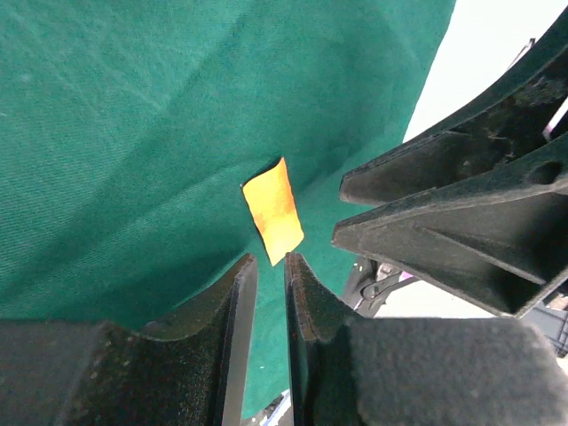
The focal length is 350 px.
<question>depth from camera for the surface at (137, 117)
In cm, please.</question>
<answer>About 9.9cm from the camera.</answer>
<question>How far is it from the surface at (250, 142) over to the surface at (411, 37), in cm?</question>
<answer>Estimated: 13.7cm.</answer>
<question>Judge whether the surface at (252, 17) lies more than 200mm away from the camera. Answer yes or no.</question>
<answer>No.</answer>
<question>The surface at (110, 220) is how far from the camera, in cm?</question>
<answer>Estimated at 10.4cm.</answer>
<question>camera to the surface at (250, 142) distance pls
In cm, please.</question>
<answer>About 13.7cm from the camera.</answer>
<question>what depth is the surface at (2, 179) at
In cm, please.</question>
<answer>About 8.0cm from the camera.</answer>
